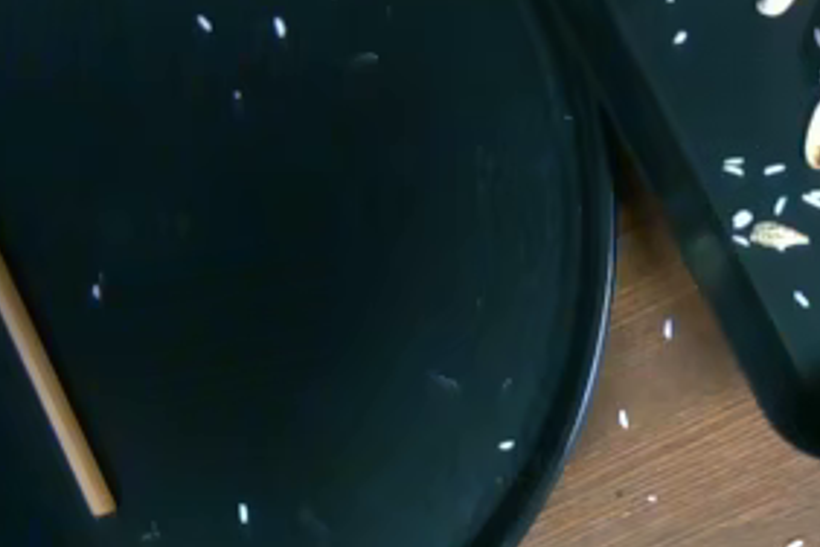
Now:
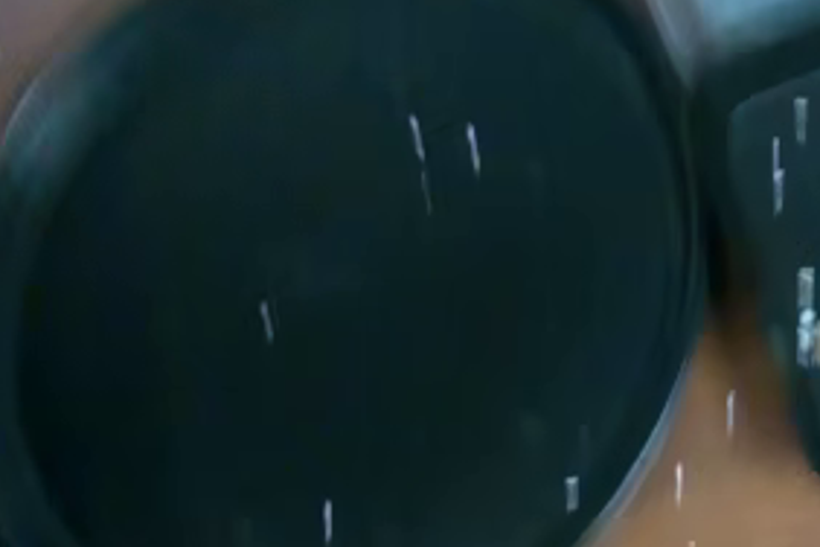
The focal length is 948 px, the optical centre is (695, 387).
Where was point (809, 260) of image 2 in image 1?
[735, 147]
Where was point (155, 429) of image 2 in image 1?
[19, 445]
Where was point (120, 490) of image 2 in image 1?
[5, 517]
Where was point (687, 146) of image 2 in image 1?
[560, 18]
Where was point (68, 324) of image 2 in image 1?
out of view
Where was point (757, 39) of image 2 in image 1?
out of view
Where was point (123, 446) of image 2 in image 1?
out of view
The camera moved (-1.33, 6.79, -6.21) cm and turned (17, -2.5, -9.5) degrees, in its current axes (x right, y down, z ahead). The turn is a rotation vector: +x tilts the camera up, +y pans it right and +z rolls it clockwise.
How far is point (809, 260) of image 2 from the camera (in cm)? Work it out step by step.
Match in image 1: (735, 147)
Lens distortion: small
With the camera's turn undone = (735, 147) rotated by (-17, 2.5, 9.5) degrees = (790, 445)
Shift in y = 445 − 260 = 185 px
Pixels from centre = 445 − 387 = 58 px
Depth = (focal length × move down − pixels from centre × move ahead) / shift = (948 × 6.79 − 58 × (-6.21)) / 185 = (6436.92 − (-360.18)) / 185 = 6797.1 / 185 = 36.7 cm
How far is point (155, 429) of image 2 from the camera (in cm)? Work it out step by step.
Match in image 1: (19, 445)
Lens distortion: too large to triangulate
Estimated depth ≈ 41.8 cm
